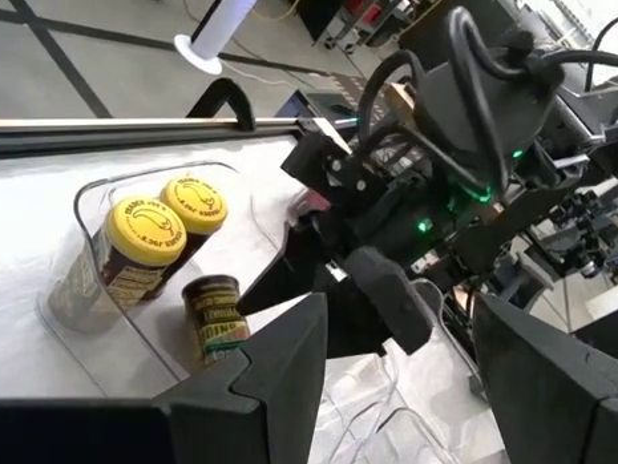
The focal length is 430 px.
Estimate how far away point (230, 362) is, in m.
0.07
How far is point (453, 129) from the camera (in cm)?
22.3
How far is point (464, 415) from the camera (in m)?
0.61
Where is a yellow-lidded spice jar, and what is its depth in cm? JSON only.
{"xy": [140, 238], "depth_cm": 27.1}
